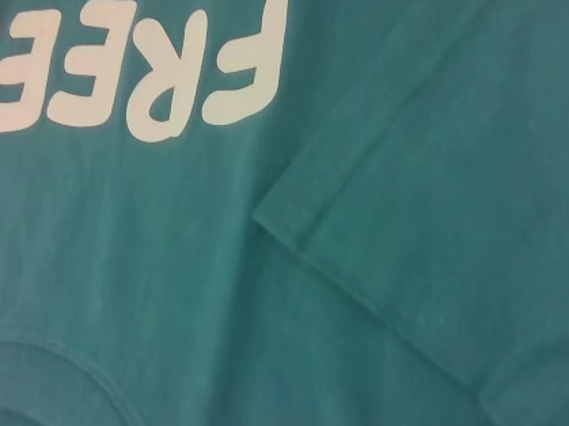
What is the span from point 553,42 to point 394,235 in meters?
0.07

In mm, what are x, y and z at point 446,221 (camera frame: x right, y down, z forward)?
(46, 3, 234)

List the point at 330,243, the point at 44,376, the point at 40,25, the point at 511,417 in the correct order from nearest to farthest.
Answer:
the point at 511,417 < the point at 330,243 < the point at 44,376 < the point at 40,25

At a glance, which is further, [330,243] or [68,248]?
[68,248]

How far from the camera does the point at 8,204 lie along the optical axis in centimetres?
33.0

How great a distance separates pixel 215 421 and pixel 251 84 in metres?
0.11

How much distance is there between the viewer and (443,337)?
8.85 inches

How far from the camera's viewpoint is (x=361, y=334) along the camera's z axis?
0.780 feet

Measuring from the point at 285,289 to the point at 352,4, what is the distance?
97 mm

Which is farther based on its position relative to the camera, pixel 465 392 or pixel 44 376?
pixel 44 376

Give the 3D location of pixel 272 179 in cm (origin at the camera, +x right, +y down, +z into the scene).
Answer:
(-0.4, -1.1, 26.9)

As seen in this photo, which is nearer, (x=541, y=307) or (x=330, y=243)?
(x=541, y=307)

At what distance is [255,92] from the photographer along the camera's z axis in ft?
0.93

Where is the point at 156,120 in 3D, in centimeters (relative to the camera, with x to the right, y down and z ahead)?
(-4.7, -3.4, 30.5)

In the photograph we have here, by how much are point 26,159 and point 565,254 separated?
0.21m

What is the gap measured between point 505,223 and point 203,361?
0.342 ft

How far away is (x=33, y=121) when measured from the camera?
33.7 cm

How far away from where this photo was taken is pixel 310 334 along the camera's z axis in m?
0.25

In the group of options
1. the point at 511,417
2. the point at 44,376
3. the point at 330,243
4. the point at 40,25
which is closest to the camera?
the point at 511,417

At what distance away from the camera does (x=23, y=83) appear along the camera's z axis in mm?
347

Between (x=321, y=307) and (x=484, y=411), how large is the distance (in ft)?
0.19

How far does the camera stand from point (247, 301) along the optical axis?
0.853 feet

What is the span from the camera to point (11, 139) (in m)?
0.34
